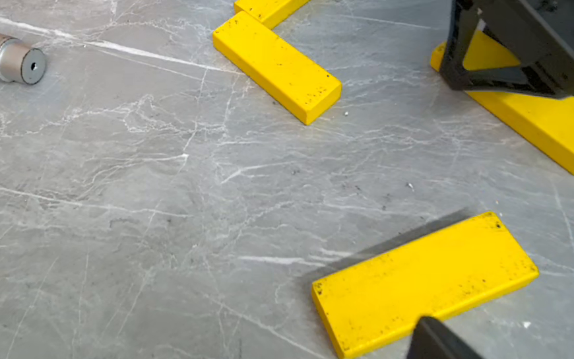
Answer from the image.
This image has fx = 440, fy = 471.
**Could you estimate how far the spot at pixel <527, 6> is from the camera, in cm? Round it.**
Depth: 18 centimetres.

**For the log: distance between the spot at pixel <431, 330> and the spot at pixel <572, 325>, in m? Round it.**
Around 0.16 metres, point to point.

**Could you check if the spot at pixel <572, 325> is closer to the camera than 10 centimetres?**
No.

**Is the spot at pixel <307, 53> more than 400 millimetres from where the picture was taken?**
No.

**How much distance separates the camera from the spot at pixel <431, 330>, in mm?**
Roughly 103 millimetres.

